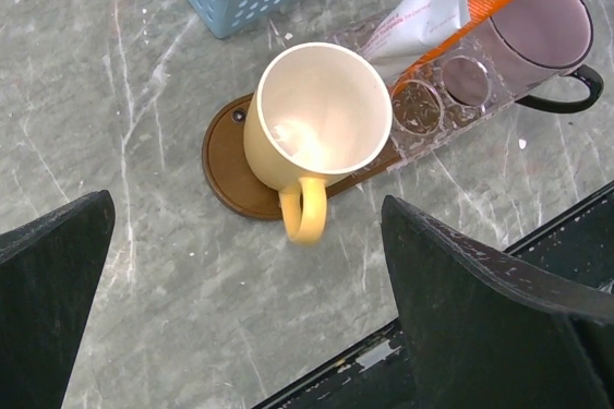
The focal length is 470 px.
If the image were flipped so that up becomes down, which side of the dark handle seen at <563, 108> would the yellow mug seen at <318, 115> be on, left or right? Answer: left
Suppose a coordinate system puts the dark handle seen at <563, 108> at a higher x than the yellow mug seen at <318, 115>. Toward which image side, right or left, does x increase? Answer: right
